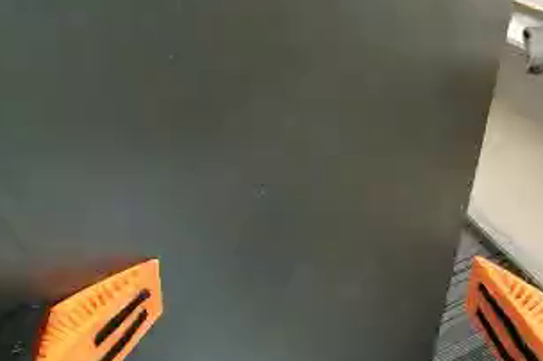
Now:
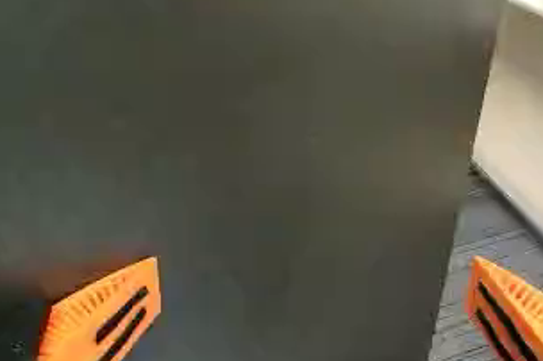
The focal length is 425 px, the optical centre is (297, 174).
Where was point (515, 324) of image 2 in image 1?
on the gripper
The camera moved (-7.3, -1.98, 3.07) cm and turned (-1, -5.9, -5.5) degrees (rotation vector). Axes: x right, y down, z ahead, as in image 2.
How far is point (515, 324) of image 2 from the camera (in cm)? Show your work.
Same point in image 1: it moves with the camera, so can't triangulate
Estimated depth ≈ 14.3 cm
